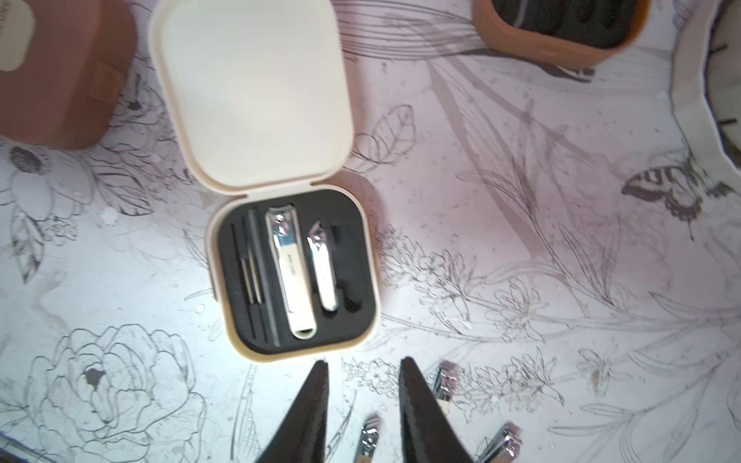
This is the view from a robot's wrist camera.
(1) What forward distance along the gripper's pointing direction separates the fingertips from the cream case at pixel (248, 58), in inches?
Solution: about 5.1 inches
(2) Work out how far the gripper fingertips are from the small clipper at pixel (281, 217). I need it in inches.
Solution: about 4.3 inches
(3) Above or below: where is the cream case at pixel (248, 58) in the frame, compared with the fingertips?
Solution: above
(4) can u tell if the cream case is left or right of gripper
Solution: left
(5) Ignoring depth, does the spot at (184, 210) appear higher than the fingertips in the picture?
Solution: yes
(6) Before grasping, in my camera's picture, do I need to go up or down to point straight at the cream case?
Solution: up
